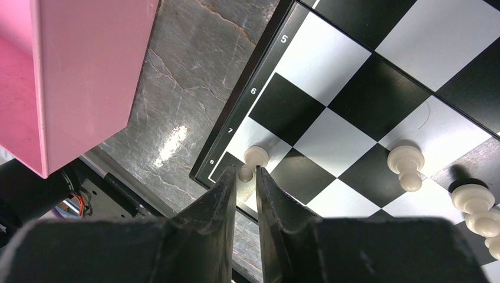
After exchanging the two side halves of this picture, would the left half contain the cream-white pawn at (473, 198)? yes
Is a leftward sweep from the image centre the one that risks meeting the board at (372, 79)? no
